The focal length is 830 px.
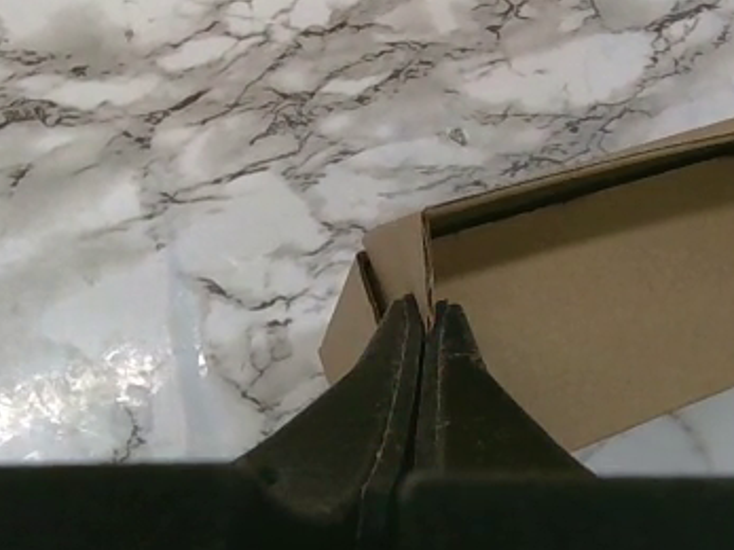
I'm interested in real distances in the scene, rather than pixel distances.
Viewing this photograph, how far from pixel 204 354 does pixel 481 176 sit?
0.336 feet

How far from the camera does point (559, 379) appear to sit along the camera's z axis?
16.7 centimetres

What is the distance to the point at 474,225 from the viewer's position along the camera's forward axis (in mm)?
173

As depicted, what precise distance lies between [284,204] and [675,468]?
15.0 cm

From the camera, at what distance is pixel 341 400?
10.0cm

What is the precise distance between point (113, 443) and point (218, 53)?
12.0 centimetres

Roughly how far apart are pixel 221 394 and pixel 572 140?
0.461 feet

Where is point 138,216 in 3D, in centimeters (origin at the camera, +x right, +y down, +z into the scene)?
(-6.6, -1.7, 25.1)

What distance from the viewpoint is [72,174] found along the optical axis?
9.87 inches

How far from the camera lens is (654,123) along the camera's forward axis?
0.929ft

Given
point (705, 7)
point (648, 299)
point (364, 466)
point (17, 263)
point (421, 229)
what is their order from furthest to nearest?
point (705, 7) → point (17, 263) → point (648, 299) → point (421, 229) → point (364, 466)

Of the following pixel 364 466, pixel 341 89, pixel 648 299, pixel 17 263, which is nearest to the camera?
pixel 364 466

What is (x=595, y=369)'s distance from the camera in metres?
0.17

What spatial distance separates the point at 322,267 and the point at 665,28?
0.512ft

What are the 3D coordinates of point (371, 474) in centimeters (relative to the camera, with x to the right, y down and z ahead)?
(0.1, 1.8, 7.8)

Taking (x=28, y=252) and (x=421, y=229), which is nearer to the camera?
(x=421, y=229)

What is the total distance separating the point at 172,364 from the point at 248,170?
0.06m

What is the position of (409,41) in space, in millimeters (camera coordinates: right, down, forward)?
(14, -79, 275)

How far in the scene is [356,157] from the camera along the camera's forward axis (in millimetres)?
265

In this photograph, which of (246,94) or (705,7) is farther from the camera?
(705,7)

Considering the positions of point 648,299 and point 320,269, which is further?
point 320,269

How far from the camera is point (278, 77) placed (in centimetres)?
26.6

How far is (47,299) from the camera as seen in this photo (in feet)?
0.80
